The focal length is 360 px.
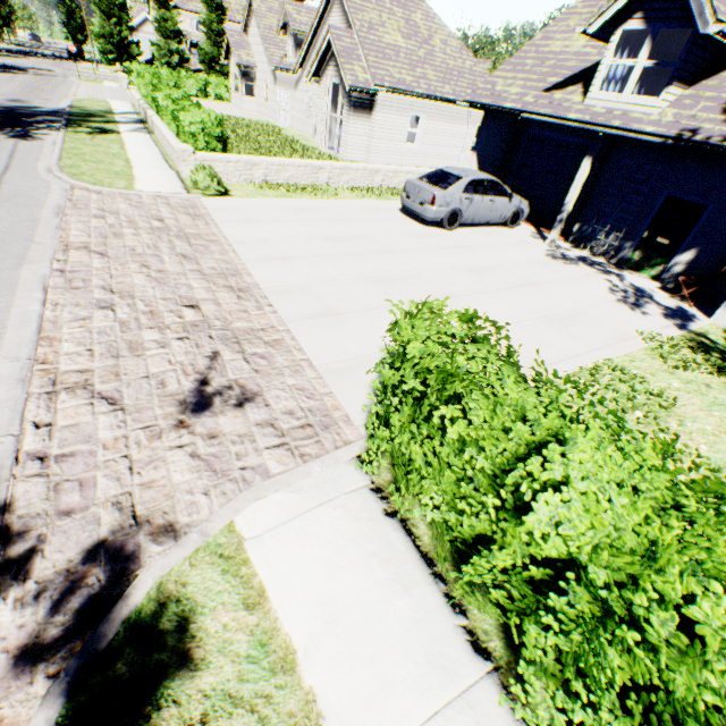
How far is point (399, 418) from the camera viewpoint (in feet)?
11.6

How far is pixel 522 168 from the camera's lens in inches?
593

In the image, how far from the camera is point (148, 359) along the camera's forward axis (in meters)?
4.78

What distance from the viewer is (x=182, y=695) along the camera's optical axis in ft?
7.54

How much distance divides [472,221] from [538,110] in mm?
3742

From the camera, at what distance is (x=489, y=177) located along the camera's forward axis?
11.8 metres

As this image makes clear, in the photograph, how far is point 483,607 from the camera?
8.89ft

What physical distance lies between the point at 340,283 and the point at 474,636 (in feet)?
20.4

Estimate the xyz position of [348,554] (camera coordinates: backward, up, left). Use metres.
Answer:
(-3.15, -1.66, 0.12)

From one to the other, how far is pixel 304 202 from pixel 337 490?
10.7 meters

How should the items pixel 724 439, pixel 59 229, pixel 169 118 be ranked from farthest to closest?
1. pixel 169 118
2. pixel 59 229
3. pixel 724 439

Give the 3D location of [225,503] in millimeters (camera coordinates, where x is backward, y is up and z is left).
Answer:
(-3385, -1306, 1285)

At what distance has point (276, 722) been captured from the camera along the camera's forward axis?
2270 millimetres

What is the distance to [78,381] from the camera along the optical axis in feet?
14.2

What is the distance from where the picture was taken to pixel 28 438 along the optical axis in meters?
3.63

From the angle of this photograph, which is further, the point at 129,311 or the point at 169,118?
the point at 169,118

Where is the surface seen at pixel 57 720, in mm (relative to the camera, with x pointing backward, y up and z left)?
(-2137, -2107, 1800)

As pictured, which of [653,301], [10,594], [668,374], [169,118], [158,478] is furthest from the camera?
[169,118]

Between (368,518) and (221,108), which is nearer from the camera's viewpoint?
(368,518)

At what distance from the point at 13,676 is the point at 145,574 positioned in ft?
2.70

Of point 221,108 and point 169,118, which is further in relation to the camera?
point 221,108

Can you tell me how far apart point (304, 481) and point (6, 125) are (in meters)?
20.3

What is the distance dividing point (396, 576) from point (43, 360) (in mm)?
4866
